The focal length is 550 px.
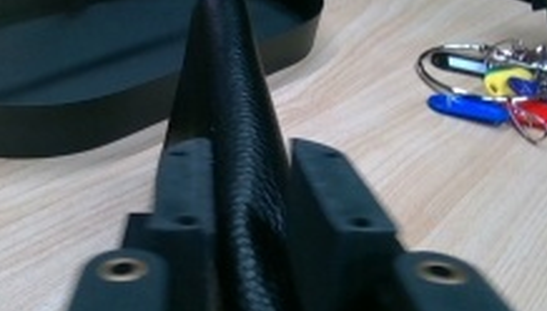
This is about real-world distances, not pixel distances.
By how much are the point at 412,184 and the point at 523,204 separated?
0.055 meters

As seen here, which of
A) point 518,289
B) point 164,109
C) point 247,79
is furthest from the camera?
point 164,109

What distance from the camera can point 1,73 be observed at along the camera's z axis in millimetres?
297

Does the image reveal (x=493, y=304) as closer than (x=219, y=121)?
Yes

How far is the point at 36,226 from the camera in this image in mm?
214

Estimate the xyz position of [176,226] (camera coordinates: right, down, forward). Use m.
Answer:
(-0.014, 0.010, 0.078)

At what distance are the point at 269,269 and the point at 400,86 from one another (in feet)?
0.980

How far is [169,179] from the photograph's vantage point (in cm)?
9.1

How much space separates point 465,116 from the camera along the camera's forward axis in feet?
1.153

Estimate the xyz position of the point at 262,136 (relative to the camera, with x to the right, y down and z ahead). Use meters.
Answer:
(-0.004, -0.005, 0.156)

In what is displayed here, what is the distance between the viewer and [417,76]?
39.2 cm

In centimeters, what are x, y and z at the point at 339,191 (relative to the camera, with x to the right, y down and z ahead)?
(1.0, 0.6, 8.9)

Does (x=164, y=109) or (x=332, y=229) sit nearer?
(x=332, y=229)

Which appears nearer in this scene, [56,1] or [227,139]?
[227,139]

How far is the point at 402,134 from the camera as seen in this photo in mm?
327

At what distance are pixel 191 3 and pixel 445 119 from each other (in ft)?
0.686

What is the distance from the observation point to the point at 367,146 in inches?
12.20

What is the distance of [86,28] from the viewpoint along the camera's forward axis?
0.359 meters

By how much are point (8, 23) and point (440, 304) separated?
0.351m

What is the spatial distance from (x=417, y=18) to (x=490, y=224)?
26.2 cm

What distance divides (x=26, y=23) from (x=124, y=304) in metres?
0.340

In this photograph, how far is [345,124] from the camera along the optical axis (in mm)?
324

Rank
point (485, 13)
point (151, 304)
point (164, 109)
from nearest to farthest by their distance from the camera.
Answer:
1. point (151, 304)
2. point (164, 109)
3. point (485, 13)
